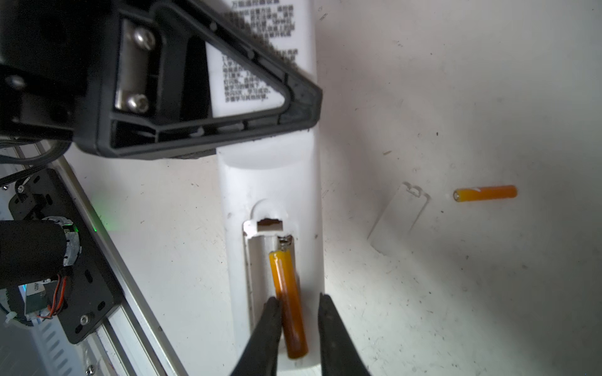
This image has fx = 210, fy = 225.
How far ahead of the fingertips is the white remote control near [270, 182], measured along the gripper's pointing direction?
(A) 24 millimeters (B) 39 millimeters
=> A
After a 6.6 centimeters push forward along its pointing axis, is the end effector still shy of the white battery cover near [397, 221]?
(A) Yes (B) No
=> A
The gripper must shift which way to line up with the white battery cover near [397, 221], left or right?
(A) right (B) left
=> A
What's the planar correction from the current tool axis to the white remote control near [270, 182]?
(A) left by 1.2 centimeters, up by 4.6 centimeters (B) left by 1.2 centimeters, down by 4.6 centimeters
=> A
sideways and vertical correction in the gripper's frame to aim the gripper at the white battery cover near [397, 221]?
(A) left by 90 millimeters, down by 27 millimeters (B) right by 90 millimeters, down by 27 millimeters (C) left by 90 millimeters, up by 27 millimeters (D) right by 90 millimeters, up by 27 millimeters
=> B
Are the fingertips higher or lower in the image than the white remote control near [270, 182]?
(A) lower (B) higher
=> A
